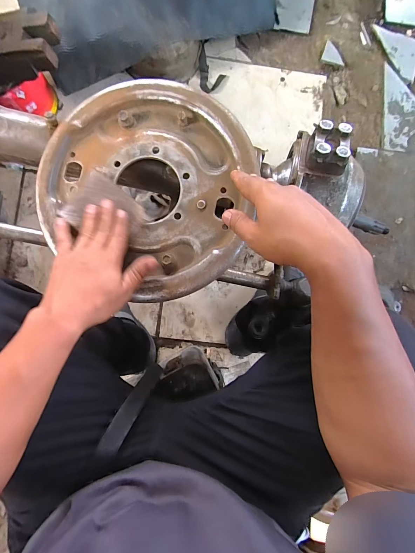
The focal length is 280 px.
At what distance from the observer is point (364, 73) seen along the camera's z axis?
78.3 centimetres

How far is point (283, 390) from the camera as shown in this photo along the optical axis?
1.019ft

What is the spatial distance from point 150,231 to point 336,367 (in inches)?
10.80

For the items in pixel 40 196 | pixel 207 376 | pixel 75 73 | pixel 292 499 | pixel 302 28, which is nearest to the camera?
pixel 292 499

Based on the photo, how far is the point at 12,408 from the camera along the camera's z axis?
25.8 centimetres

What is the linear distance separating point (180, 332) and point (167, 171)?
1.430ft

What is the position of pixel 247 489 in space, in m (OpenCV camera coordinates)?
(0.046, 0.248, 0.322)

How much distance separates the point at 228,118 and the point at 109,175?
0.178 m

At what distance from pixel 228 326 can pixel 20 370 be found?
19.85 inches

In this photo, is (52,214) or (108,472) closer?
(108,472)

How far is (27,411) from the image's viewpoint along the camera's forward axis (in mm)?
269

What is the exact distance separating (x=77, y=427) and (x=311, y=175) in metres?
0.430

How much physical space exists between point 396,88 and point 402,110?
66mm

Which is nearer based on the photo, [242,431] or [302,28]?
[242,431]

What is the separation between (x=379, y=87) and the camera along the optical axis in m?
0.773

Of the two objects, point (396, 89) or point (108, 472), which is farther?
point (396, 89)

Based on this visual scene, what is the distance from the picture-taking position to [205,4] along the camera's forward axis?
631mm

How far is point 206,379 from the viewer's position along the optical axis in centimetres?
51.5

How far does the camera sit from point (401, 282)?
75.3 cm

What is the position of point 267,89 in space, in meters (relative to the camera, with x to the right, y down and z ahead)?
(0.168, -0.518, 0.766)

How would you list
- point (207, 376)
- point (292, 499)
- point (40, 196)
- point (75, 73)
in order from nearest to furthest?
1. point (292, 499)
2. point (40, 196)
3. point (207, 376)
4. point (75, 73)

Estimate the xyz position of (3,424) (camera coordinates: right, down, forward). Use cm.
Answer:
(-18.7, 13.5, 25.3)

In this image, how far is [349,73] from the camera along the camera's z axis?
78.5 cm
